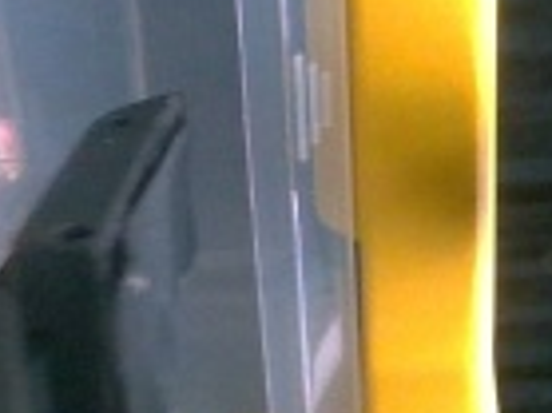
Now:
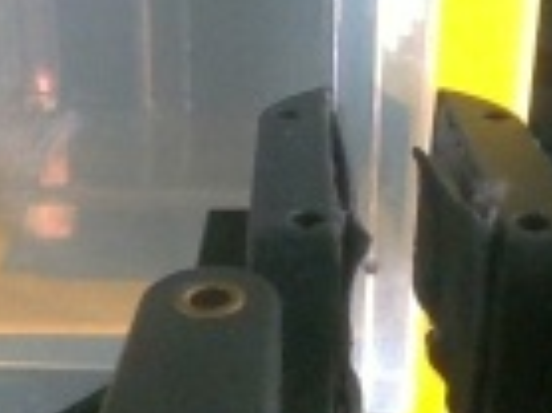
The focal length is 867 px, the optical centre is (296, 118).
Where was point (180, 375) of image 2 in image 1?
on the gripper
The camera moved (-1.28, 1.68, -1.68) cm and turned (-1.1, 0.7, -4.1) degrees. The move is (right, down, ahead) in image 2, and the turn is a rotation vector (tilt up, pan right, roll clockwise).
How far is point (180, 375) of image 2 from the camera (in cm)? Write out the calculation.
Same point in image 1: it moves with the camera, so can't triangulate
Depth ≈ 6.0 cm
